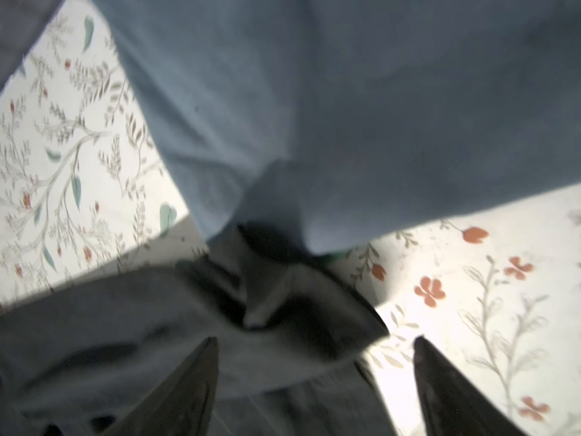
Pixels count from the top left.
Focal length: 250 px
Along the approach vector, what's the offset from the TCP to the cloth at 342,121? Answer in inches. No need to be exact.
2 in
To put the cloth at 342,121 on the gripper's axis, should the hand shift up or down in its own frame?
Up
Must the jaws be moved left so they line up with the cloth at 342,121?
No
